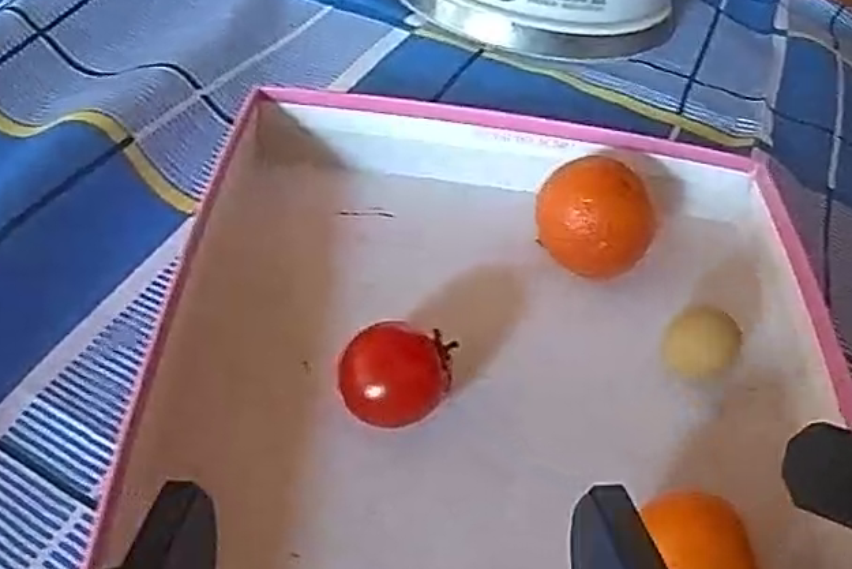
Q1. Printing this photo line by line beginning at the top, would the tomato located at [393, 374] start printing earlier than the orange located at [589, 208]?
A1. no

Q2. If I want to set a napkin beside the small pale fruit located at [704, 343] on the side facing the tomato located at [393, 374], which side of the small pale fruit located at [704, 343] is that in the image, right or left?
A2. left

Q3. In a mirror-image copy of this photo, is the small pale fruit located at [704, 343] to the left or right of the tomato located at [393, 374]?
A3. left

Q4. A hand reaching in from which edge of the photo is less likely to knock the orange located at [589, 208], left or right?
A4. left

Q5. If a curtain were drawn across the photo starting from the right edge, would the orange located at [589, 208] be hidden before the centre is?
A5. yes

